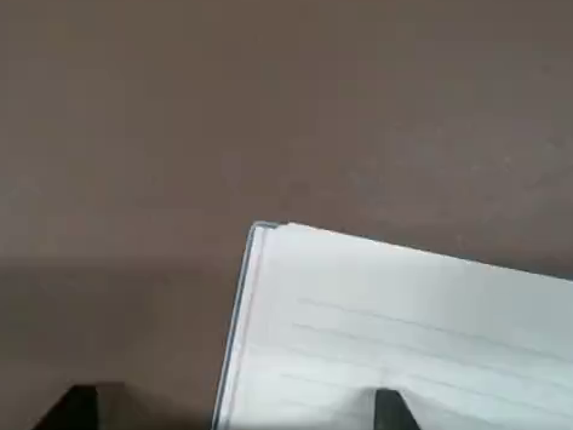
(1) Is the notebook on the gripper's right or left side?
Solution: right
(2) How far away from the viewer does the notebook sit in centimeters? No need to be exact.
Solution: 14
